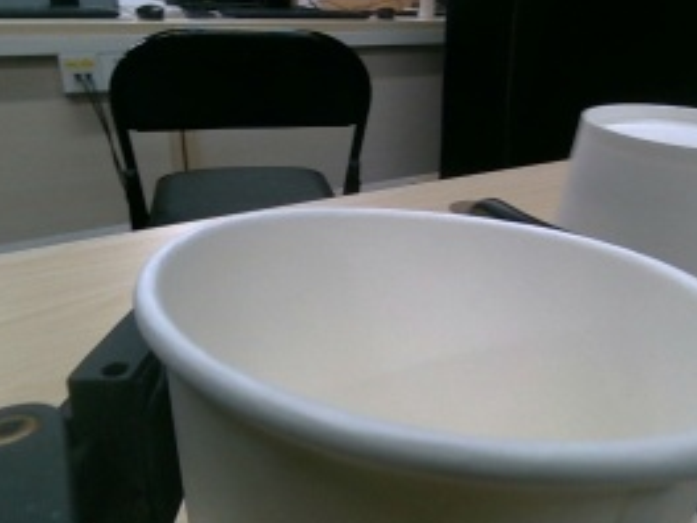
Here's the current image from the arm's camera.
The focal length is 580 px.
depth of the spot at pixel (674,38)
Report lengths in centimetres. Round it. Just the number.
117
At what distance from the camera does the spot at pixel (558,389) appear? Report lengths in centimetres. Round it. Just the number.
10
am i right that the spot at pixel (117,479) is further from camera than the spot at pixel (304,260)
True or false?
False.
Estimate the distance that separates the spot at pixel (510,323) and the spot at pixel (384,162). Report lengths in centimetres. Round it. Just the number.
175
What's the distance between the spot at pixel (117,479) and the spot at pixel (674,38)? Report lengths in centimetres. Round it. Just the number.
139
